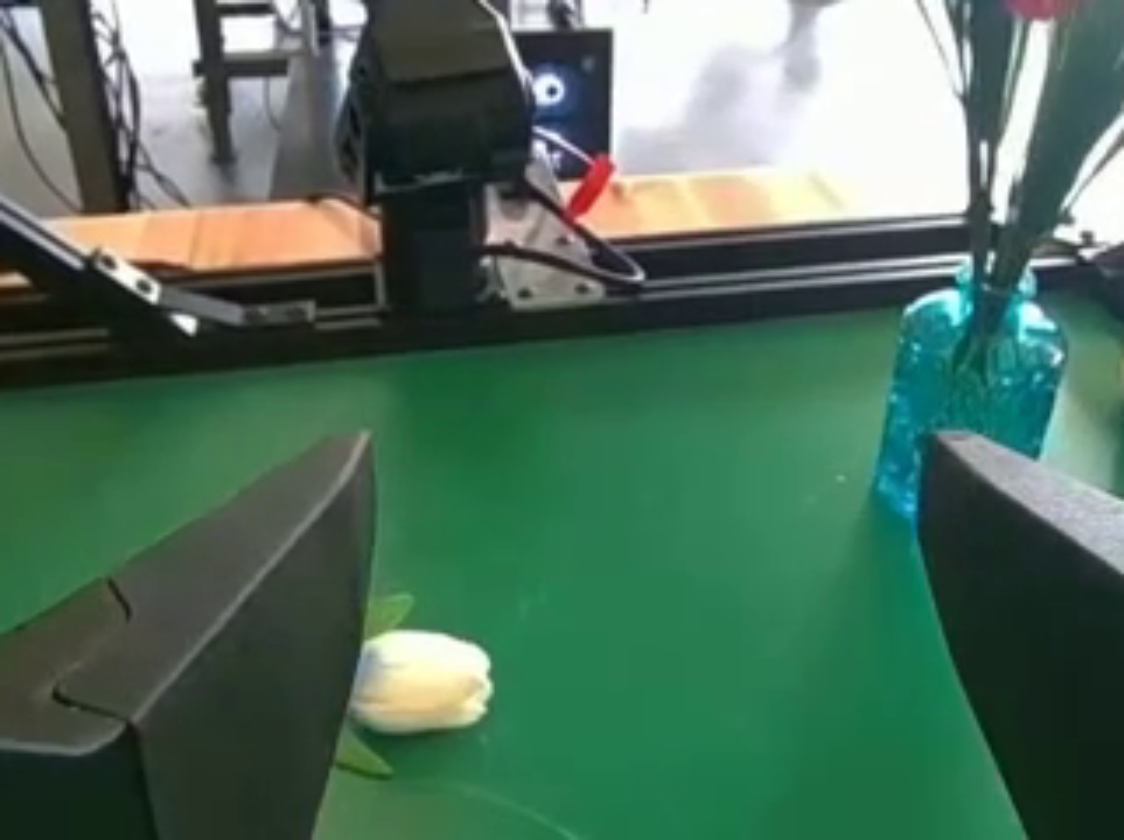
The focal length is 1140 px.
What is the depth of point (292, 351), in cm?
57.8
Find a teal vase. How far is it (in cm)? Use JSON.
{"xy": [975, 390], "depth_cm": 44.7}
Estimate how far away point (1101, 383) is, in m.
0.572
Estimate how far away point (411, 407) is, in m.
0.549
